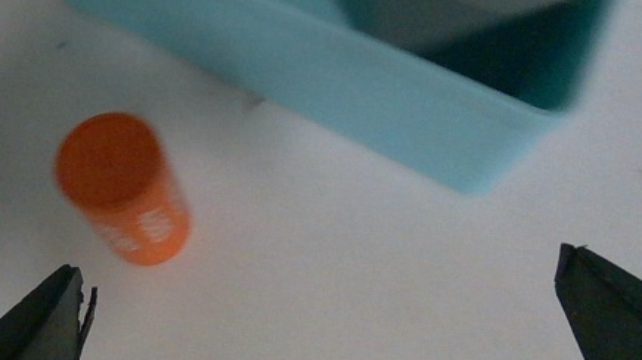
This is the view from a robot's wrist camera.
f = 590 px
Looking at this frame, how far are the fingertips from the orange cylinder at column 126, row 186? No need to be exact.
6 inches
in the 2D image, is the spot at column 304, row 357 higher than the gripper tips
no
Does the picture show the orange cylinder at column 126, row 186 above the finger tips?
yes
